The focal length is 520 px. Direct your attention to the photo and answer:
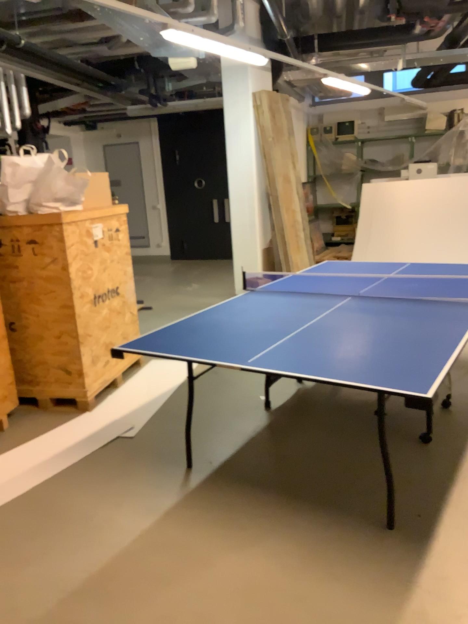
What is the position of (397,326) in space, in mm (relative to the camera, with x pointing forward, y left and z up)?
(2570, -807, -106)

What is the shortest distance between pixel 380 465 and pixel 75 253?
91.8 inches

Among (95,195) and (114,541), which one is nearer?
(114,541)

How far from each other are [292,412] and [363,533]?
1.26m

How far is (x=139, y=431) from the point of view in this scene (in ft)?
10.9

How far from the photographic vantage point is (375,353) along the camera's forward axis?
2.22 m

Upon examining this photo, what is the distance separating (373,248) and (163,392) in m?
2.47

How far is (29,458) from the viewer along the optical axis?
119 inches

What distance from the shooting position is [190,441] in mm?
3113

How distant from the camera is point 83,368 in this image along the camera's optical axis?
144 inches

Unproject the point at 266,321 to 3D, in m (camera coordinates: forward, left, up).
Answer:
(2.81, -0.18, -0.09)

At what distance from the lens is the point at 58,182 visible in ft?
11.1

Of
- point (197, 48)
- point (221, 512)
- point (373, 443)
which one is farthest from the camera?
point (197, 48)

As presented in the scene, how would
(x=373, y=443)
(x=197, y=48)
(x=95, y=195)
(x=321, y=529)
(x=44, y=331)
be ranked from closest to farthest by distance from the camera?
(x=321, y=529) → (x=373, y=443) → (x=44, y=331) → (x=95, y=195) → (x=197, y=48)

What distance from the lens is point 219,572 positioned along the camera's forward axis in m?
2.07

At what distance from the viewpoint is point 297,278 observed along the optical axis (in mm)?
3709

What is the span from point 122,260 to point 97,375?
94cm

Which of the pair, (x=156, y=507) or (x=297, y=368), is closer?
(x=297, y=368)

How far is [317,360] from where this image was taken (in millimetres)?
2189

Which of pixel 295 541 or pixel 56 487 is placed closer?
pixel 295 541

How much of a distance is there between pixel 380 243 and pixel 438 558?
337cm

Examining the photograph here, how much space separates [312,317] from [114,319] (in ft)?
6.06

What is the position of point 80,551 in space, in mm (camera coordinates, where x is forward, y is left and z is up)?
(2238, 652, -1051)
